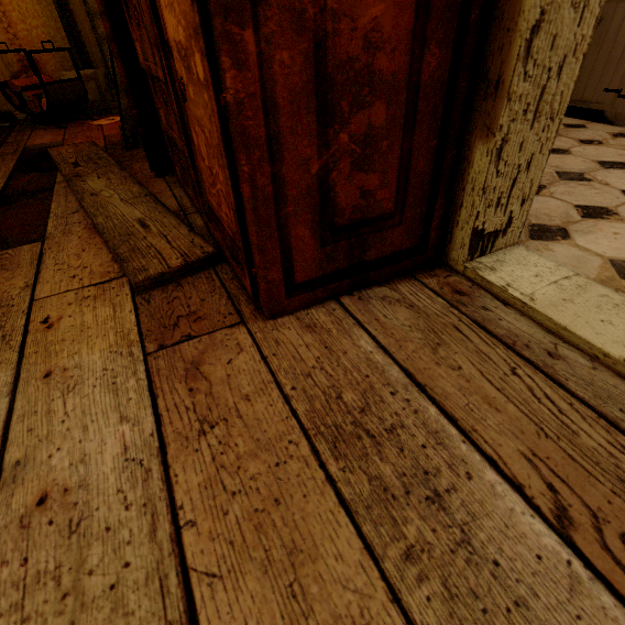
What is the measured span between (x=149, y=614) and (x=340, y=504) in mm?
282

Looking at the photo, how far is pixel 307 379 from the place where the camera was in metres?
0.74

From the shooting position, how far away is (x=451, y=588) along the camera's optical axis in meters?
0.46

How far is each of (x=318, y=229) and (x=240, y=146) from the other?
25 centimetres

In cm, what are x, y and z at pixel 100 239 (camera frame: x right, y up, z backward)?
(-76, 26, -127)

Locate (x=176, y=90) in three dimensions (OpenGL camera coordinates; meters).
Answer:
(-0.38, 0.61, -0.97)

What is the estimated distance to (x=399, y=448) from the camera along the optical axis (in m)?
0.61

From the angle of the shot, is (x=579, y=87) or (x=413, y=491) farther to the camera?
(x=579, y=87)

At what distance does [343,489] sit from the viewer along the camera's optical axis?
56cm

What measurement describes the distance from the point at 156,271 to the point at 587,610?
3.56ft

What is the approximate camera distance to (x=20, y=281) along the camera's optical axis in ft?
3.55

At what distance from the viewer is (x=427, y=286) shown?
3.17 ft

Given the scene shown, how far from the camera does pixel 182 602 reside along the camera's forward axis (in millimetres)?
464

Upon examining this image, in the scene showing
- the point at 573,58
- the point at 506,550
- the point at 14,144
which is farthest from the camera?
the point at 14,144

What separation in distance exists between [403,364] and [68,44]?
406cm

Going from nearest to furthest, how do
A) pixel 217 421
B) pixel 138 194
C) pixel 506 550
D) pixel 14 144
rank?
1. pixel 506 550
2. pixel 217 421
3. pixel 138 194
4. pixel 14 144

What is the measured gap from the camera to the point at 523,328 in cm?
82

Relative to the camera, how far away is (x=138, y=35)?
1.30 metres

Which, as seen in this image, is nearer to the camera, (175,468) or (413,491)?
(413,491)

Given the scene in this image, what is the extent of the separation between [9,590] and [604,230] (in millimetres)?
1673

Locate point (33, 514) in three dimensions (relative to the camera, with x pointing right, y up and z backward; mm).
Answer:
(-434, -314, -558)

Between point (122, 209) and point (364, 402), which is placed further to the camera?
point (122, 209)

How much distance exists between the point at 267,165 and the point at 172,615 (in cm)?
70
